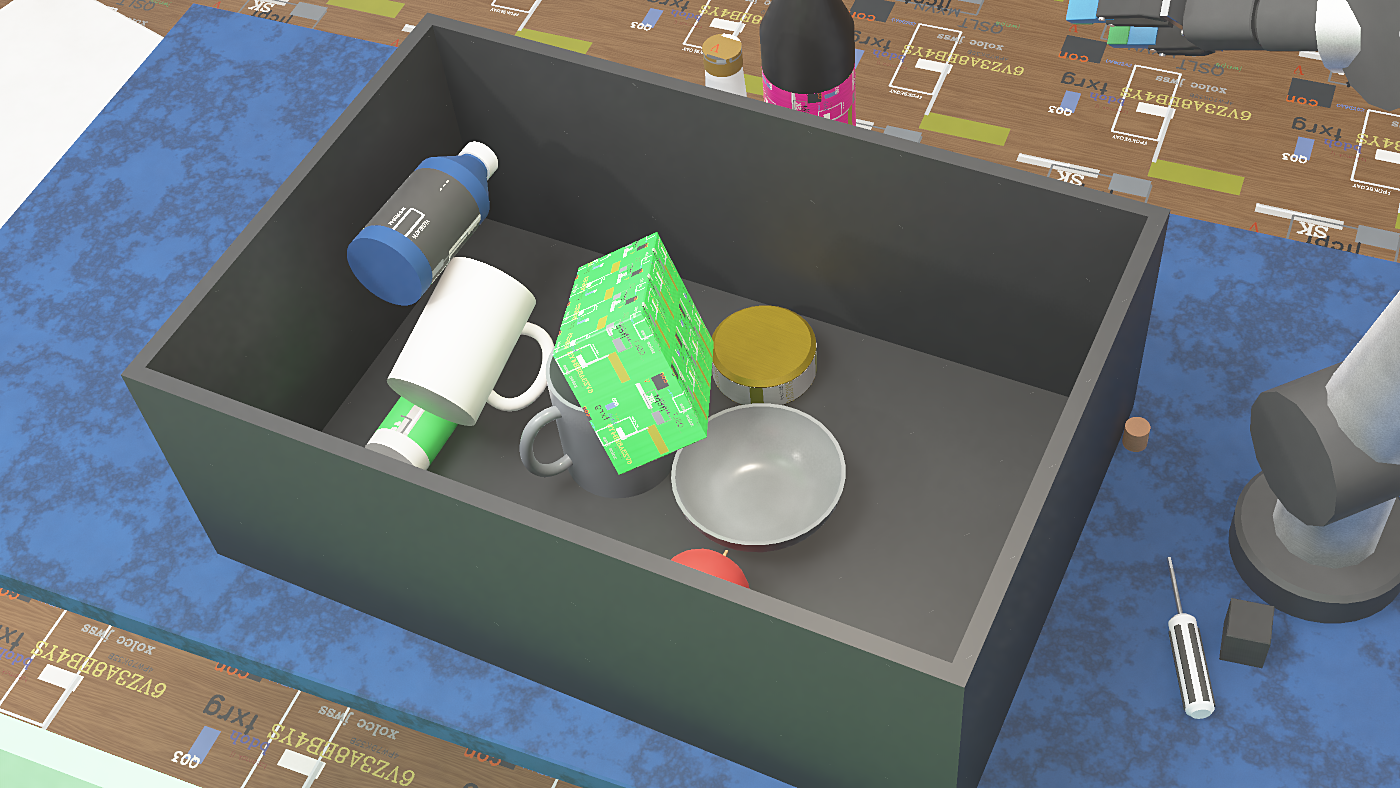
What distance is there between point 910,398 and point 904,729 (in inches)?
15.34

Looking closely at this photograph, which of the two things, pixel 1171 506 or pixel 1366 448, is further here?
pixel 1171 506

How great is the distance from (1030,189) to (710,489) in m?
0.331

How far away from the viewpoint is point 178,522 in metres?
1.364

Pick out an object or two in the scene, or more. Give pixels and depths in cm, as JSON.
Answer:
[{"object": "mug", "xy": [468, 344], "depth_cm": 129.3}, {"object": "box", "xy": [637, 354], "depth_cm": 109.7}]

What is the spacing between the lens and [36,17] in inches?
92.35

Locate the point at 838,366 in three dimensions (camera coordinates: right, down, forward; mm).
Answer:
(112, -22, 1404)

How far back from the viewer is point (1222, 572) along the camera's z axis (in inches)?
49.64

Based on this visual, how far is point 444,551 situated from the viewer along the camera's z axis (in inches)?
45.29

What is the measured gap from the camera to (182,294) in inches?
59.72

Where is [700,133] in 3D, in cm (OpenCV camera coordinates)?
(0.0, -19.9, 132.7)

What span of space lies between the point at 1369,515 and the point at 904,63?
5.850 ft

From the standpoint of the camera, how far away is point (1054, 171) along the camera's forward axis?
2655mm

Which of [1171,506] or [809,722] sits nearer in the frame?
[809,722]

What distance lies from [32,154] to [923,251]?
133.6 centimetres

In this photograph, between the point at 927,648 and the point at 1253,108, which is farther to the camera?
the point at 1253,108

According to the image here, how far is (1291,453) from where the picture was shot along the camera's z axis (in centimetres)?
114.2

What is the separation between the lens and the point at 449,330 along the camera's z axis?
129.3 centimetres
